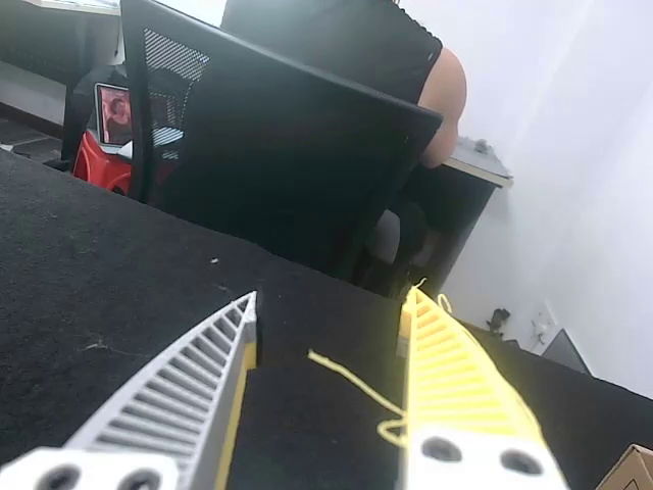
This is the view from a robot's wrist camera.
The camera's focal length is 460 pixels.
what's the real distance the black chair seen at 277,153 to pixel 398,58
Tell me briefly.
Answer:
The distance is about 22.5 cm.
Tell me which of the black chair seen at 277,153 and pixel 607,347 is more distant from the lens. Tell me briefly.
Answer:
Pixel 607,347 lies farther out.
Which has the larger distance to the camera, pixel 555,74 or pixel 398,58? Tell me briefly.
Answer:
The more distant is pixel 555,74.
